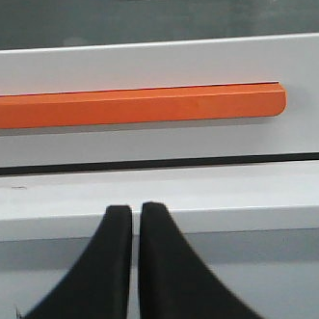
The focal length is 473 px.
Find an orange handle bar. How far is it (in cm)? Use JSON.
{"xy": [59, 110], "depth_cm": 38.8}
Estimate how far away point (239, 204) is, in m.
0.37
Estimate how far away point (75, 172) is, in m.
0.43
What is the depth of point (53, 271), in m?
0.36
